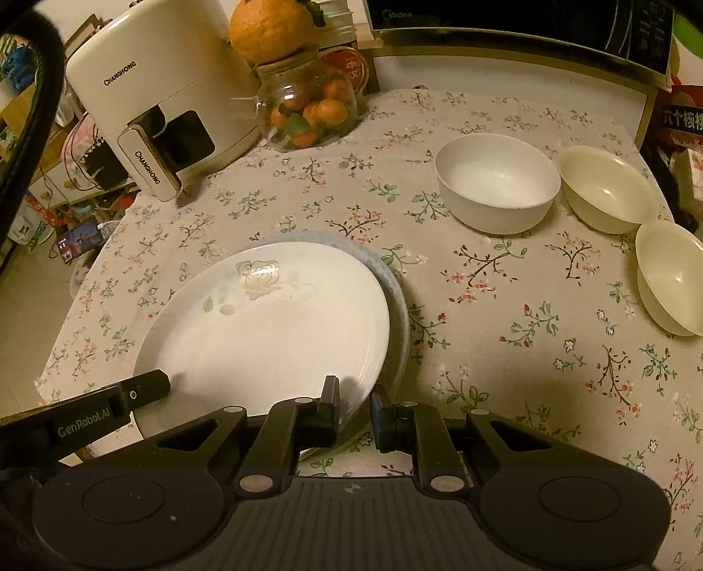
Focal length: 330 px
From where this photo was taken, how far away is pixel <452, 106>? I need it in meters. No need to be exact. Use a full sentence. Measured from the camera, pixel <452, 106> is 0.38 m away.
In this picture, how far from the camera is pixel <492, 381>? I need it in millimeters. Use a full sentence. Along the camera's viewing axis, pixel <492, 381> is 197 mm out.
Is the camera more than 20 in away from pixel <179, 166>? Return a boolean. false
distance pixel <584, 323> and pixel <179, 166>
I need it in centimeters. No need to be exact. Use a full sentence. As the crow flies, pixel <584, 323> to pixel <179, 166> is 49 cm.
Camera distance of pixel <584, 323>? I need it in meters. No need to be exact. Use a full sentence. The estimated depth of pixel <584, 323> from the camera is 0.20 m.
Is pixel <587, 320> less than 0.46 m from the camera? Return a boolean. true
